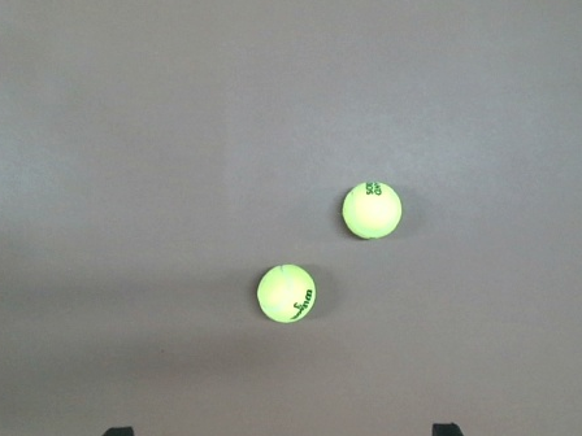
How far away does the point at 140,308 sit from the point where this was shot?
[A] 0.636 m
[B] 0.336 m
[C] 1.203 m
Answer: A
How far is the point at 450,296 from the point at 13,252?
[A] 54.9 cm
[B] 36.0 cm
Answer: A
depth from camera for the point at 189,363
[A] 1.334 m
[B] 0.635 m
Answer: B
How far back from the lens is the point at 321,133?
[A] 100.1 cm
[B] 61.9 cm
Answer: B
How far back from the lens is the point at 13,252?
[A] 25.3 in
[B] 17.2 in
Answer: A
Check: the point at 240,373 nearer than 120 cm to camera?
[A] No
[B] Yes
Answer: B
